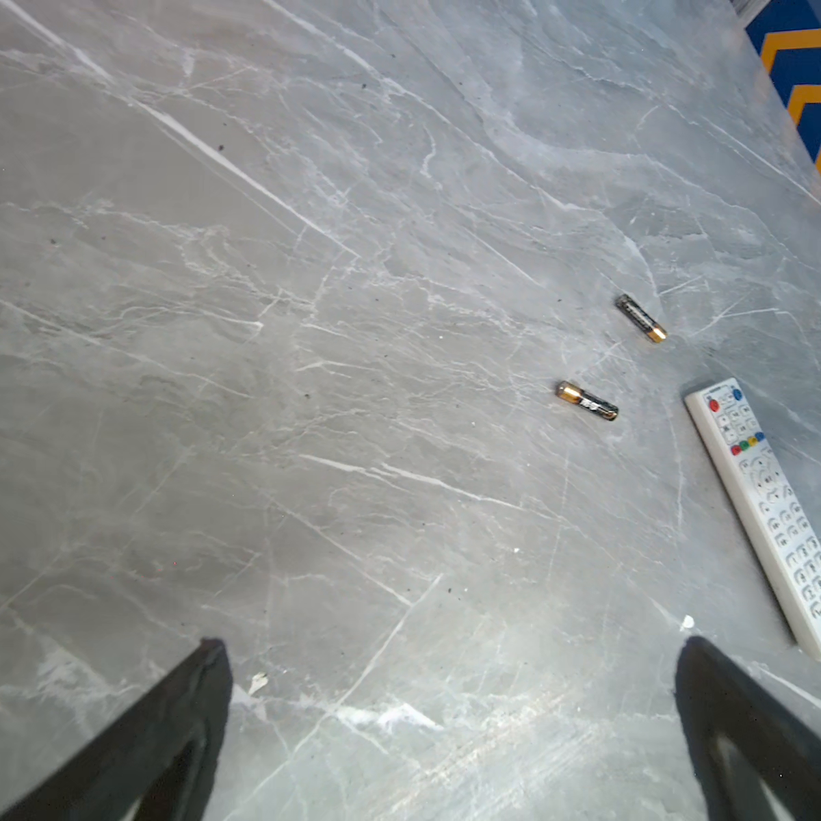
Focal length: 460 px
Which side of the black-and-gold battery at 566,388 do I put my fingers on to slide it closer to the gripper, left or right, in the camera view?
right

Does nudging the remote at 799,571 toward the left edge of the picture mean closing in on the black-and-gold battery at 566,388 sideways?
yes

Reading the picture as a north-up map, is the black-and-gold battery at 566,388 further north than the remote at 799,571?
yes

